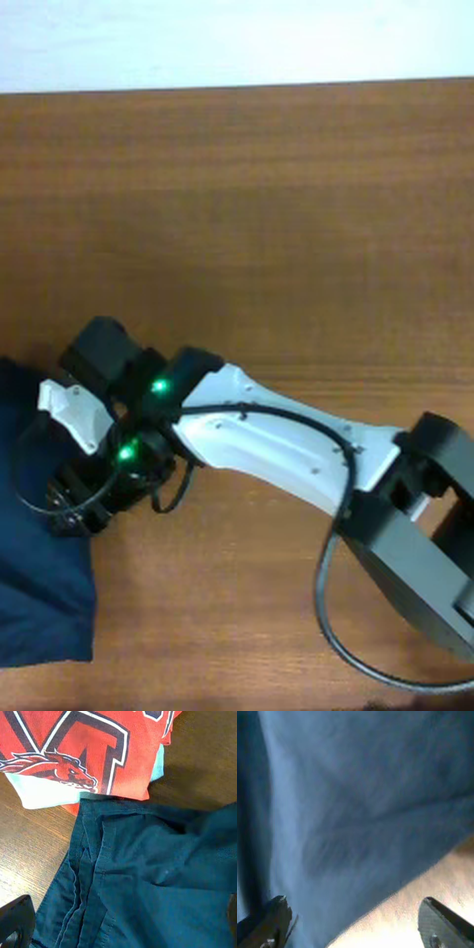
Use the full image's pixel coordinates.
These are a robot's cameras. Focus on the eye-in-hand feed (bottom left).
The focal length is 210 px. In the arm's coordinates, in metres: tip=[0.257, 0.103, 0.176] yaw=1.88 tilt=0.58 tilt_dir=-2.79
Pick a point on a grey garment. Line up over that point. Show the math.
Grey garment: at (39, 796)
Going straight down, the gripper lands at: (134, 875)
Gap right in the picture: about -0.104 m
Gap up in the picture: about 0.085 m
Picture right, in the arm's axes = (cos(yaw), sin(yaw)) = (cos(1.88), sin(1.88)) = (-0.304, 0.953)
Picture up, in the arm's axes = (-sin(yaw), cos(yaw)) = (-0.953, -0.304)
Move = gap right * picture right + gap up * picture up = -0.104 * (-0.304, 0.953) + 0.085 * (-0.953, -0.304) = (-0.049, -0.125) m
Goal = tip + move = (0.257, 0.103) + (-0.049, -0.125) = (0.208, -0.022) m
Length of the move = sqrt((-0.049)^2 + (-0.125)^2) = 0.134 m
Lined up already (within 0.02 m)? 0.134 >= 0.02, so no
